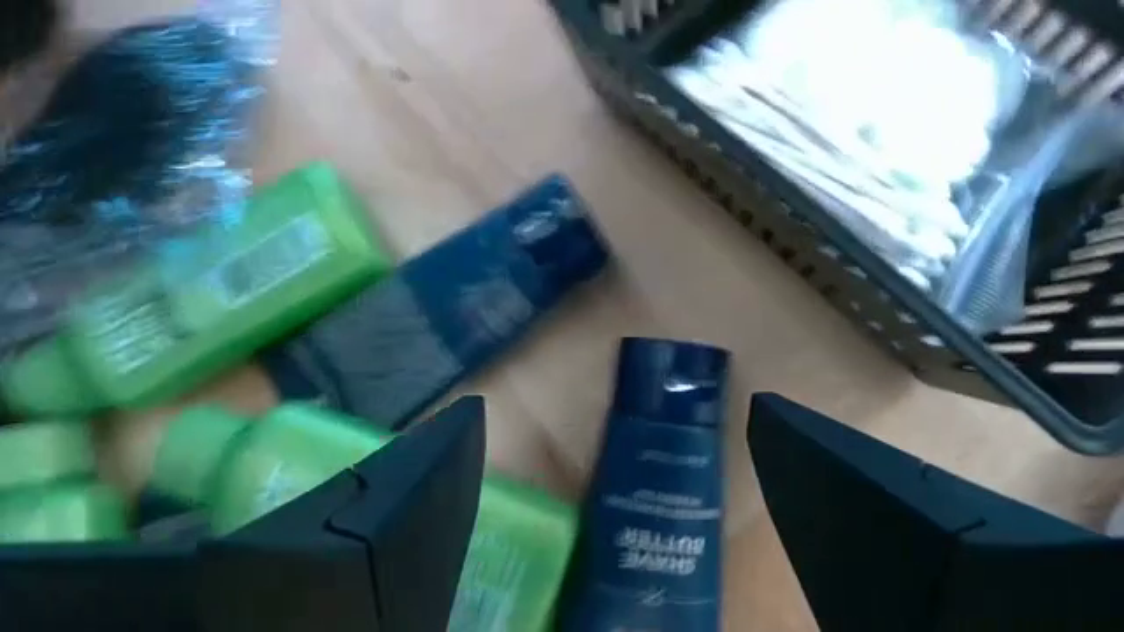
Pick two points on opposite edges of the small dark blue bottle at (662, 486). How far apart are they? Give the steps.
Physical size ≈ 3.0 cm
Opposite edges: (591, 484), (722, 488)
Size in the image = sqrt((722 - 591)^2 + (488 - 484)^2) = 131 px
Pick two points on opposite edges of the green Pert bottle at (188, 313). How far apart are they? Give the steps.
Physical size ≈ 10.1 cm
Opposite edges: (24, 411), (362, 210)
Size in the image = sqrt((362 - 24)^2 + (411 - 210)^2) = 393 px
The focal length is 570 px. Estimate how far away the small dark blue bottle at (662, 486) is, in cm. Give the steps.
Distance from the camera = focal length * physical size / size in the image = 570 * 3.0 / 131 = 13.1 cm
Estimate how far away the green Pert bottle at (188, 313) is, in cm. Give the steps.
Distance from the camera = focal length * physical size / size in the image = 570 * 10.1 / 393 = 14.6 cm
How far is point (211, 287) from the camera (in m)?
0.144
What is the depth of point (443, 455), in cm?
7.8
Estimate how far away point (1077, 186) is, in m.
0.131
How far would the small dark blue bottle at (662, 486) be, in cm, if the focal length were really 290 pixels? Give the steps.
Distance from the camera = focal length * physical size / size in the image = 290 * 3.0 / 131 = 6.6 cm
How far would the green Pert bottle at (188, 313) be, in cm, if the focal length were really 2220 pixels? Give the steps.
Distance from the camera = focal length * physical size / size in the image = 2220 * 10.1 / 393 = 57.1 cm
